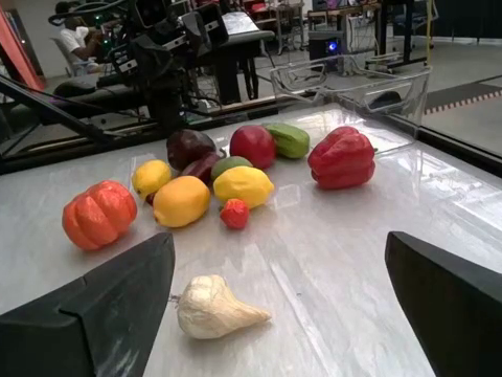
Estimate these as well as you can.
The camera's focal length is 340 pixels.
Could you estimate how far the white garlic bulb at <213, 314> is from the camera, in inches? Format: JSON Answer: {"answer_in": 9.7}
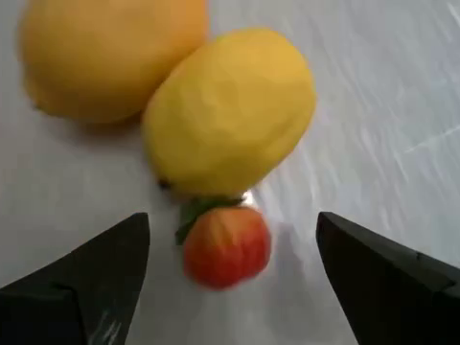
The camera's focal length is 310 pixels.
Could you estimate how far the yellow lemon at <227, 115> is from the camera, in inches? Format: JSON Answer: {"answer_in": 3.6}
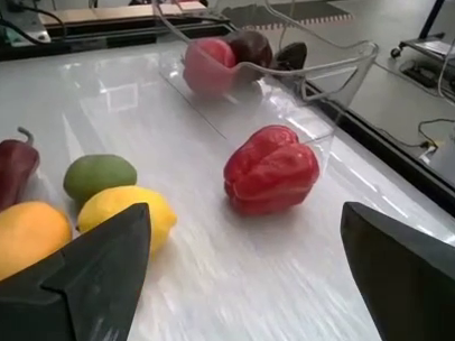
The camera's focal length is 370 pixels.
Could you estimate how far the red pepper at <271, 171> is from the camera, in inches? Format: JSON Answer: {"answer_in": 11.6}
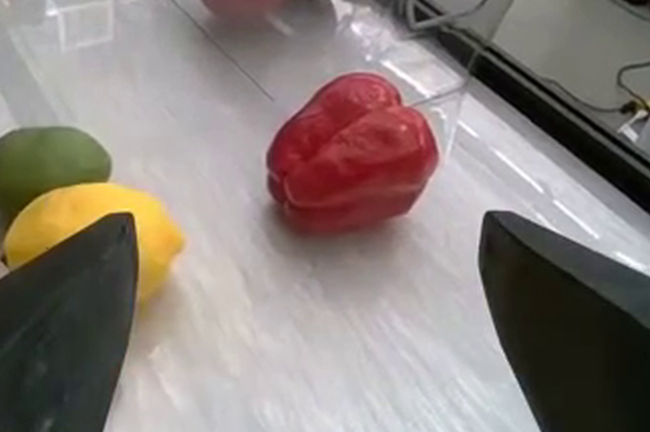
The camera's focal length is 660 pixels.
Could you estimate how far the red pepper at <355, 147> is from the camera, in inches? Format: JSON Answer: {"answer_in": 11.7}
